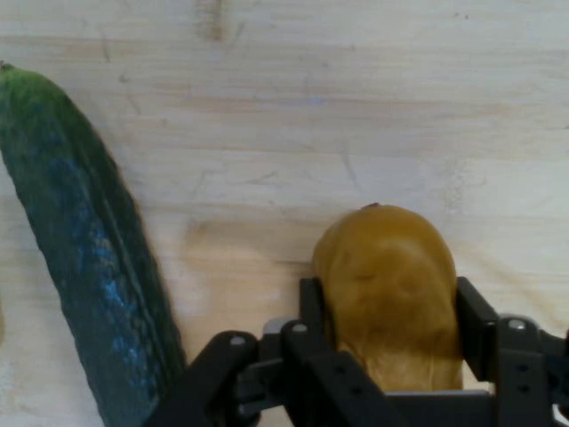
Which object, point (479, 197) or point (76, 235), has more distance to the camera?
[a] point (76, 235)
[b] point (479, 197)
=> b
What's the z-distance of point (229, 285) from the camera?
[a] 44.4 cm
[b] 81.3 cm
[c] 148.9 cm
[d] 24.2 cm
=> d
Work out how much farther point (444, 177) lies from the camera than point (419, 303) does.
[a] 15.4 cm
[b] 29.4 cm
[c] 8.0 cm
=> c
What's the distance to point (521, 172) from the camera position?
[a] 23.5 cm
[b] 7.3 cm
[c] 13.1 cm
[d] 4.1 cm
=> a
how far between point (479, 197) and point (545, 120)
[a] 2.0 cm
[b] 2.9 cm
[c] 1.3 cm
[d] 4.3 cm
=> d
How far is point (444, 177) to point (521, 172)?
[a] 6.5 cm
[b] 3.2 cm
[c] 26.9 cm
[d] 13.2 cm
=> b
